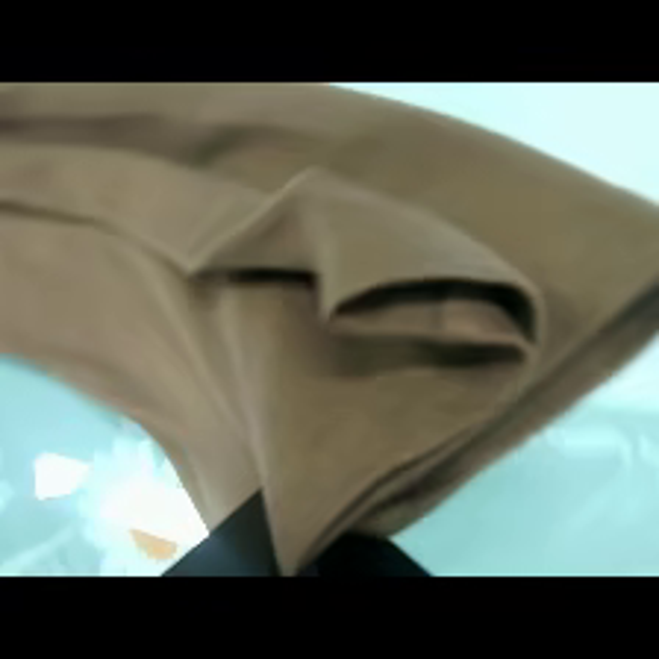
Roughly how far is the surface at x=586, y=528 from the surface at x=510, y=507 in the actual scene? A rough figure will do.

3 cm

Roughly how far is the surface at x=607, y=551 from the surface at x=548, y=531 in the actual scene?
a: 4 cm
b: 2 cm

b

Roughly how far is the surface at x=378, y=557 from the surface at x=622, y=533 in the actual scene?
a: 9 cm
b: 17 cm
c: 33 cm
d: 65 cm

b

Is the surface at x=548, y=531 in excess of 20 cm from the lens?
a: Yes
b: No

a

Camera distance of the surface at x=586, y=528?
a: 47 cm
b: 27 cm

b

